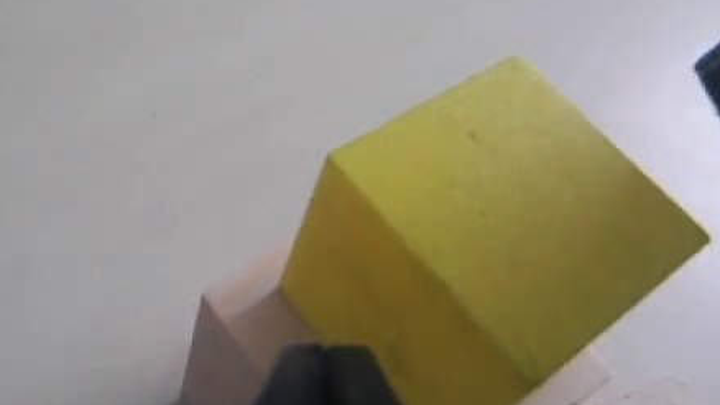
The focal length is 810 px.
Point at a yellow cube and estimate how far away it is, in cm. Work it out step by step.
Position in the image: (479, 236)
Endpoints: (379, 129), (573, 355)
Apparent size = sqrt((573 - 379)^2 + (355 - 129)^2) = 298 px
True size: about 5.5 cm
Distance from the camera = focal length * true size / apparent size = 810 * 5.5 / 298 = 14.9 cm
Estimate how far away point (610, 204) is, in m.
0.160
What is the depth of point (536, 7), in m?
0.424
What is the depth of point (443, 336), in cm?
15.0
